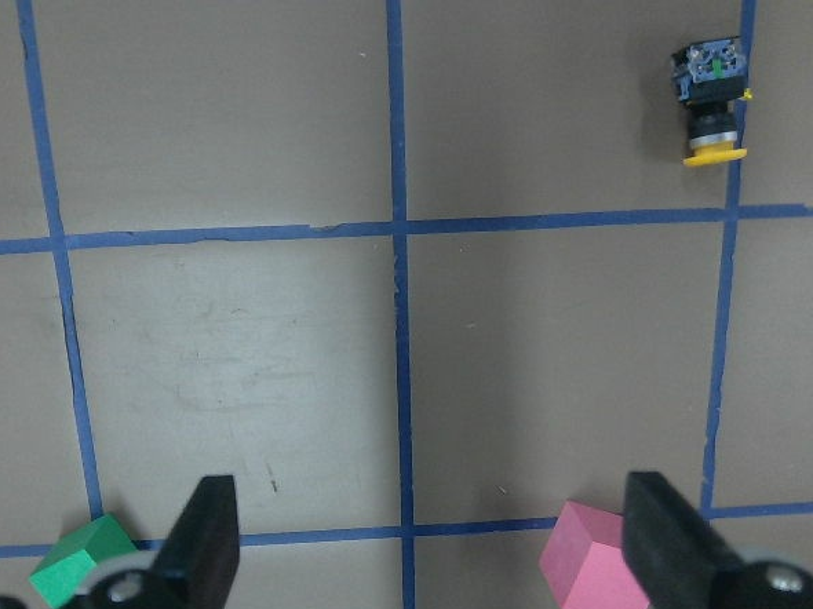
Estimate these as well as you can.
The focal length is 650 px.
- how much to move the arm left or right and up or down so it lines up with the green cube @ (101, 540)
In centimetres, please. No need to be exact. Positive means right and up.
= -22, -18
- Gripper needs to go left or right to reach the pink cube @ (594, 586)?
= right
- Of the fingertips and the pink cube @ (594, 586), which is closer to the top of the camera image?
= the fingertips
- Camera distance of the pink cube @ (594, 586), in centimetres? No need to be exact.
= 46
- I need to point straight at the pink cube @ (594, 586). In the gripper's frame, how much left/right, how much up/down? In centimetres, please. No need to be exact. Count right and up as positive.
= 13, -20
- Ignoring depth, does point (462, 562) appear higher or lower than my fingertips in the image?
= lower
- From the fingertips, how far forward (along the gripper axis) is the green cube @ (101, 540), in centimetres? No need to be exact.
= 28
